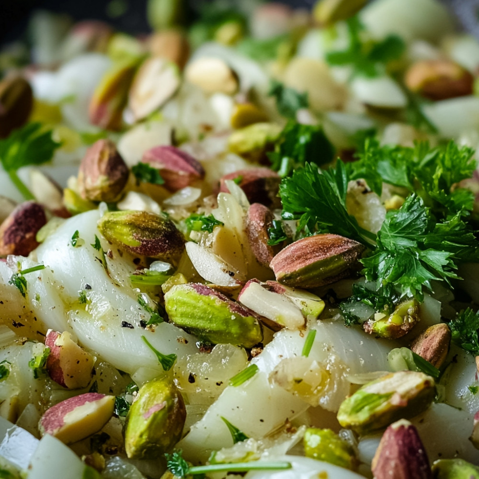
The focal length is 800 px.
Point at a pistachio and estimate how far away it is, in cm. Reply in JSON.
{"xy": [211, 315], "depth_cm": 15.0}
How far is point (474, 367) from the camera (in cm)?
15.1
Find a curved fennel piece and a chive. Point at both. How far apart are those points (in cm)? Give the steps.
Curved fennel piece: at (273, 398), depth ≈ 14.4 cm
Chive: at (240, 466), depth ≈ 13.6 cm
Offset in the image plane ≈ 1.1 cm
Depth offset = 14.4 - 13.6 = 0.8 cm
Straight-line distance = sqrt(offset in the image plane^2 + depth offset^2) = sqrt(1.1^2 + 0.8^2) = 1.4 cm
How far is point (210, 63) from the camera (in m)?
0.231
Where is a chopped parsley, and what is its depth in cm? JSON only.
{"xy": [367, 52], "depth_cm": 24.1}
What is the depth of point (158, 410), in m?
0.141
